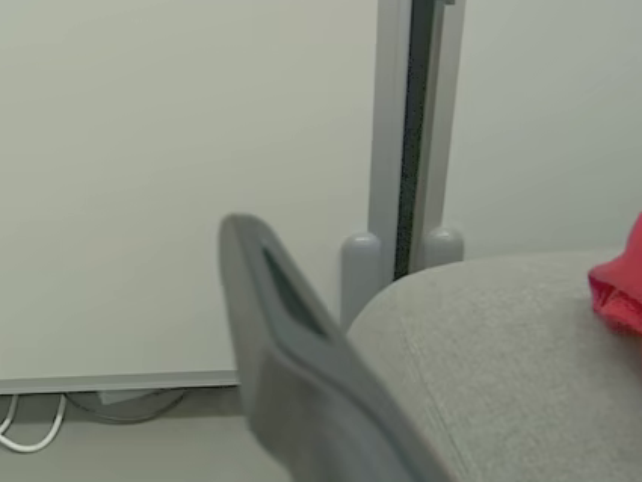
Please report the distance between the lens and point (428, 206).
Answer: approximately 0.826 meters
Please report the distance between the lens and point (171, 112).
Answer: approximately 0.719 meters
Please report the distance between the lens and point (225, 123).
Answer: approximately 0.737 meters
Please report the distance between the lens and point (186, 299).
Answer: approximately 0.815 meters
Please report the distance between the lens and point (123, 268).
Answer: approximately 0.782 meters
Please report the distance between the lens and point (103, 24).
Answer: approximately 0.666 meters
